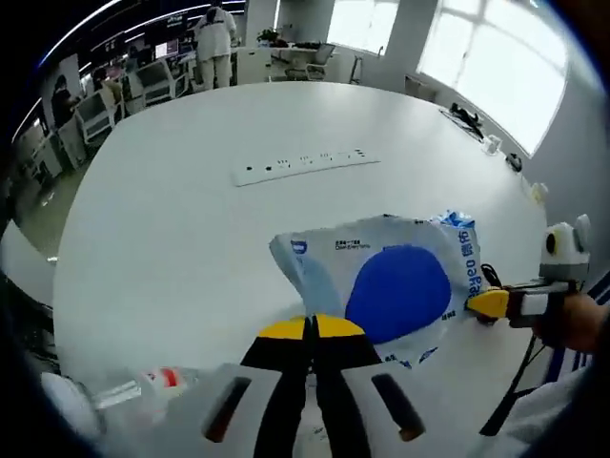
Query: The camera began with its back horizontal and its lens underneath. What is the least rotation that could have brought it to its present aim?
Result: 35 deg.
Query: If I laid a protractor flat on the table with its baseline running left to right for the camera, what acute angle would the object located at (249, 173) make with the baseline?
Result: 20 deg.
